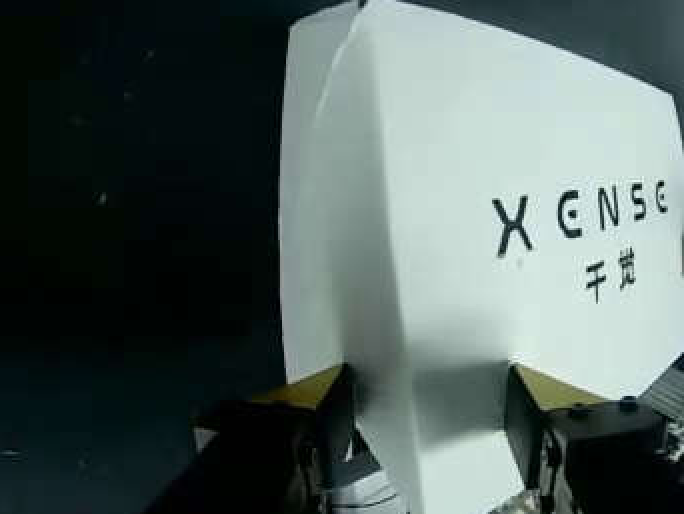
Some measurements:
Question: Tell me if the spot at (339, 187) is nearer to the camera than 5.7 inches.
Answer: Yes

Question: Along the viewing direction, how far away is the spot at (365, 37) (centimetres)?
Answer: 8.8 centimetres

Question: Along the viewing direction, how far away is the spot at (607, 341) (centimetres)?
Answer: 14.4 centimetres

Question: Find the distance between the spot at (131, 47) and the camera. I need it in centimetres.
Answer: 9.9 centimetres

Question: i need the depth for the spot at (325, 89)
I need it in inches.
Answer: 4.0 inches

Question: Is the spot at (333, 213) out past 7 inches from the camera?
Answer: No

